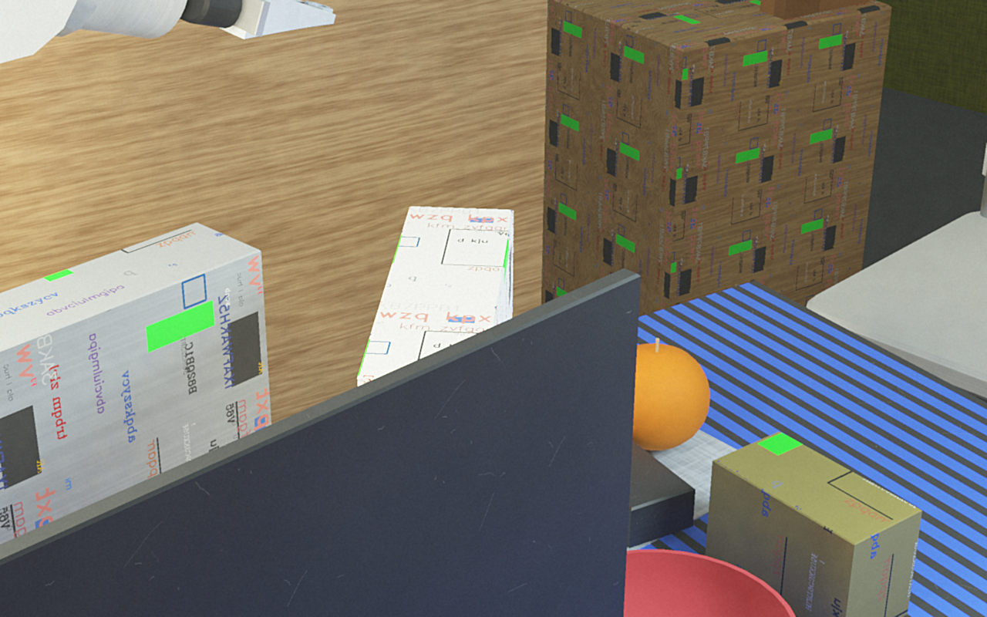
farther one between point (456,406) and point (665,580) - Point (665,580).
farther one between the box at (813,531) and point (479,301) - The box at (813,531).
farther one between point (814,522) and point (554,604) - Point (814,522).
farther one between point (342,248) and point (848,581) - Point (342,248).
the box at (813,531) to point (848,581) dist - 4 centimetres.
